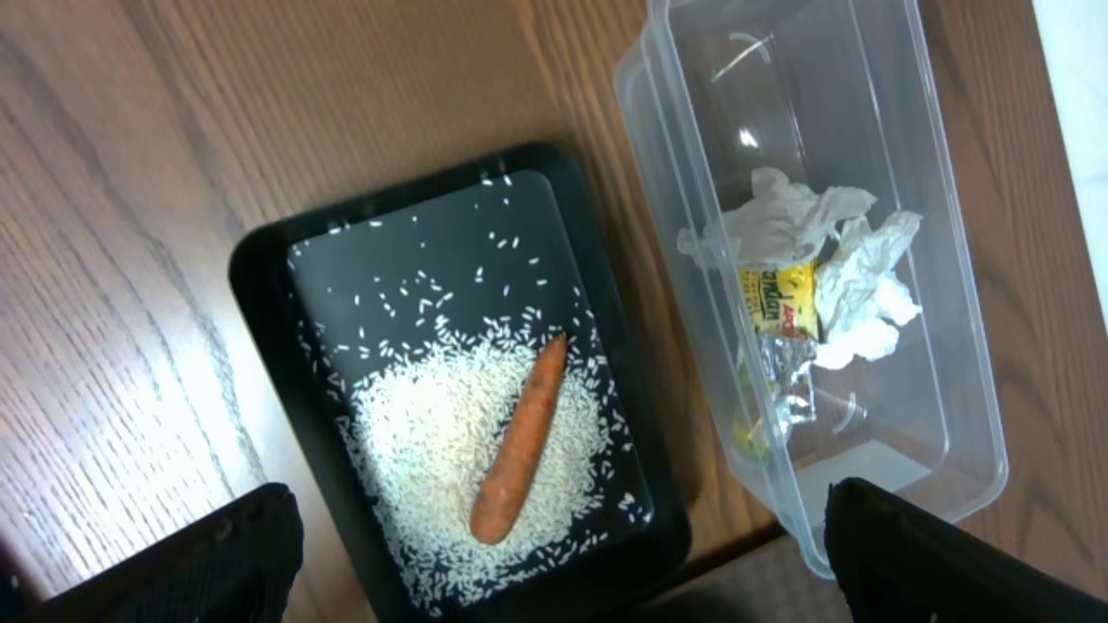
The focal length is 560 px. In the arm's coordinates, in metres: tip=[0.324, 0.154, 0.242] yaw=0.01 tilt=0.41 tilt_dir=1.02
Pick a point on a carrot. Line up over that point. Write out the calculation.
Carrot: at (502, 495)
Spot straight below the gripper: (461, 322)
Error right in the image ~ 0.021 m
Error up in the image ~ -0.098 m
Image right, in the arm's axes = (cos(yaw), sin(yaw)) = (cos(0.01), sin(0.01)) = (1.000, 0.010)
Image up, in the arm's axes = (-sin(yaw), cos(yaw)) = (-0.010, 1.000)
Move = error right * image right + error up * image up = 0.021 * (1.000, 0.010) + (-0.098) * (-0.010, 1.000) = (0.022, -0.098) m
New position = tip + move = (0.324, 0.154) + (0.022, -0.098) = (0.346, 0.056) m
Length of the move = sqrt(0.022**2 + (-0.098)**2) = 0.100 m
Already lined up (within 0.02 m)? 0.100 >= 0.02, so no
